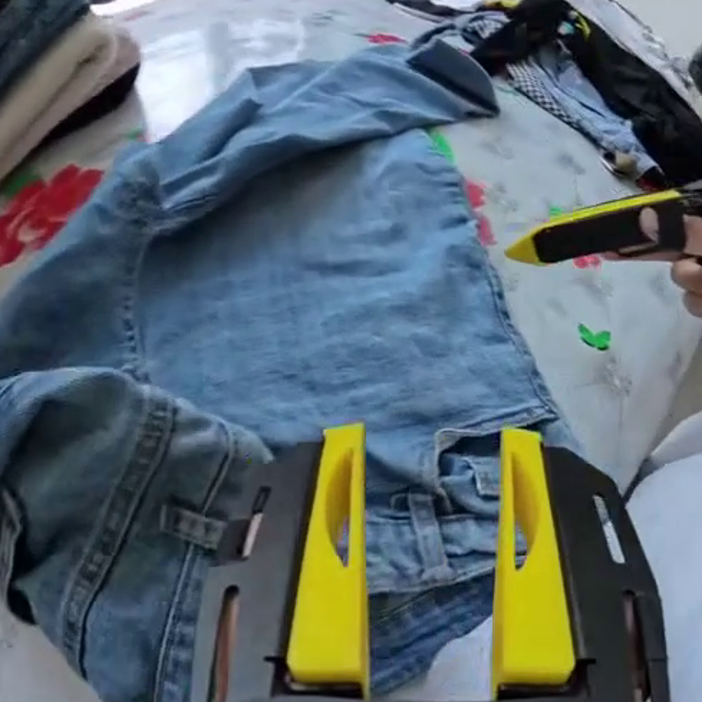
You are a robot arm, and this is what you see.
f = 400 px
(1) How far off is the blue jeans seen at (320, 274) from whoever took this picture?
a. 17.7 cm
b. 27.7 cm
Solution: b
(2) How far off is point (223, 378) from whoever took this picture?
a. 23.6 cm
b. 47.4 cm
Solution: a
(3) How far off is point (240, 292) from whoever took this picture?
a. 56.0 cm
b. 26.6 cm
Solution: b
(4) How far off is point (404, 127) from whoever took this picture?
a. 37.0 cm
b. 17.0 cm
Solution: a
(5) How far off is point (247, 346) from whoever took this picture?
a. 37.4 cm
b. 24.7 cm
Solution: b
